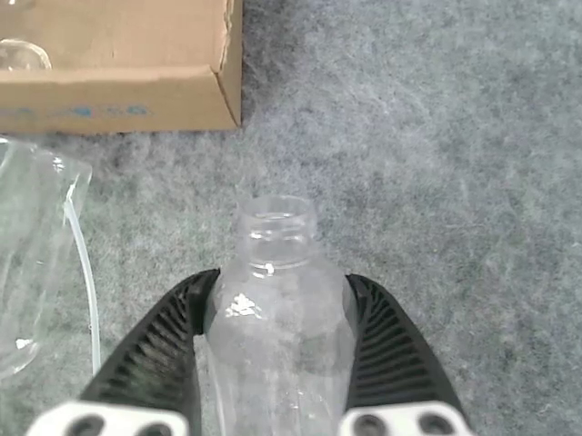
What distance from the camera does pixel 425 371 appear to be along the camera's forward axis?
89 mm

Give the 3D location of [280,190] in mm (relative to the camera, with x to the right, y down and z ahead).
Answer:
(-3, -12, 189)

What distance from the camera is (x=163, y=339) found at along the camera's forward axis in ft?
0.336

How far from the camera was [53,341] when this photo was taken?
189 mm

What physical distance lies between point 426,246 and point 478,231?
0.023 m

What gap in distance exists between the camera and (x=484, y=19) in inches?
7.61

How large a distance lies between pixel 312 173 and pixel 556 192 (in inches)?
4.19

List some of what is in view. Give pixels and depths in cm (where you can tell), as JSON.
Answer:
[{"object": "cardboard box", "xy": [118, 90], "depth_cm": 14.8}, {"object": "open-necked clear bottle", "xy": [275, 237]}]

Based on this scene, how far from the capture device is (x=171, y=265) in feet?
0.620

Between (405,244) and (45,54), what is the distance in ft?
0.651

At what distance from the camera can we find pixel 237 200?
190 mm

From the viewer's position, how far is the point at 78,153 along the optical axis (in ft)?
0.653

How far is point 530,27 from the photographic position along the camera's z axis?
19.2cm

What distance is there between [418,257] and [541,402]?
3.00 inches

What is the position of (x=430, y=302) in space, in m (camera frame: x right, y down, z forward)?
(0.062, 0.037, 0.178)
